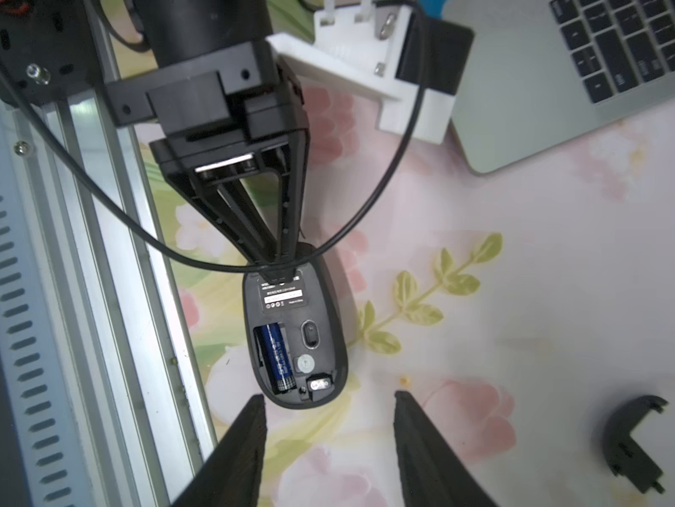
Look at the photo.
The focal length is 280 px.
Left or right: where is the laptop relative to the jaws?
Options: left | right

right

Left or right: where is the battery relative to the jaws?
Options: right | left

left

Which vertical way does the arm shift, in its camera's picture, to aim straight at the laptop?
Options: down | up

up

